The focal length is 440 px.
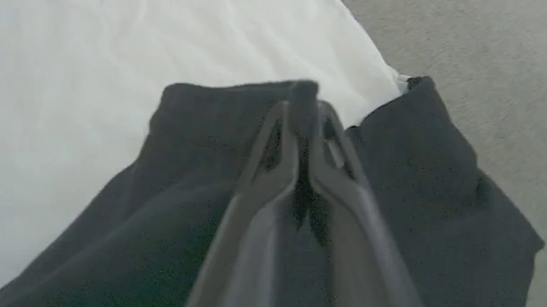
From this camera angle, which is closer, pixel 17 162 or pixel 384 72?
pixel 17 162

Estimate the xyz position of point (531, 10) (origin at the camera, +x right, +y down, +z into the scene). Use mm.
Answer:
(232, -128, 374)

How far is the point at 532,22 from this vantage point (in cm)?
36.8

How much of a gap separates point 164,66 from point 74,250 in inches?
3.75

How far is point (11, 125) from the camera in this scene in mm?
187

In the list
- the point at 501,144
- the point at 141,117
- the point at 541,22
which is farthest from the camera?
the point at 541,22

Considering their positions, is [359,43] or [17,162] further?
[359,43]

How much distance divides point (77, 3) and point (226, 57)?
8.1 centimetres

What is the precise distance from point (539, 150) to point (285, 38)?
200 millimetres

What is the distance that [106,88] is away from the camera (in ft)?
0.68

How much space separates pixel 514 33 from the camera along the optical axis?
35.0 centimetres

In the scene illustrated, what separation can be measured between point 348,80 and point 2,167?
18.0cm

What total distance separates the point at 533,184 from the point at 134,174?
0.25 m

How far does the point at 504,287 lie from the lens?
0.833 feet

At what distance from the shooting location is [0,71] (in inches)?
7.66

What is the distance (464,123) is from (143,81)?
20.3 centimetres

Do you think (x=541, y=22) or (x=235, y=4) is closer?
(x=235, y=4)

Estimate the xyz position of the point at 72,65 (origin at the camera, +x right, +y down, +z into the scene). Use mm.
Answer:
(-95, -42, 206)

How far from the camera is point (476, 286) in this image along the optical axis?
247mm

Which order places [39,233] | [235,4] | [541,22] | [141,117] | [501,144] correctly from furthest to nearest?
[541,22], [501,144], [235,4], [141,117], [39,233]

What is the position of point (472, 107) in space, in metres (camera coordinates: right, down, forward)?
(0.135, -0.031, 0.295)

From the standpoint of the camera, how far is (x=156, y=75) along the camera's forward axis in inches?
8.61

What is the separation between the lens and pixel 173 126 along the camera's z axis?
7.78 inches
